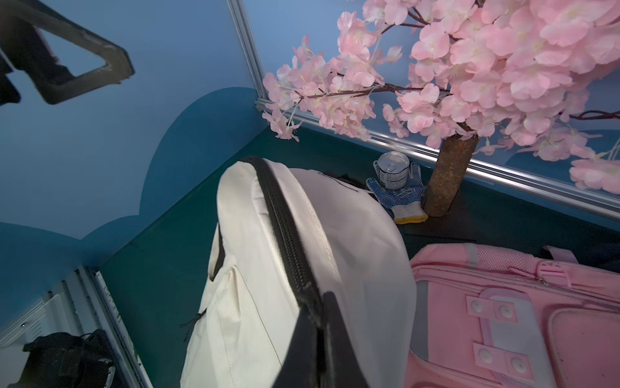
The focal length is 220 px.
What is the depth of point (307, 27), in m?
0.597
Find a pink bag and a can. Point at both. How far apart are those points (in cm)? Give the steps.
Pink bag: pixel (517, 319), depth ~ 31.0 cm
Can: pixel (390, 166), depth ~ 57.4 cm
Offset across the image ~ 24.2 cm
Depth offset = 57.4 - 31.0 = 26.4 cm
Total distance = sqrt(offset across the image**2 + depth offset**2) = sqrt(24.2**2 + 26.4**2) = 35.8 cm
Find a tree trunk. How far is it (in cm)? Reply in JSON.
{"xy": [457, 150], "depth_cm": 38.2}
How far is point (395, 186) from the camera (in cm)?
57.3
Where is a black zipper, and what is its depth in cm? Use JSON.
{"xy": [306, 293], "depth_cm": 8.7}
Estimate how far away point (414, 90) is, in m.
0.286
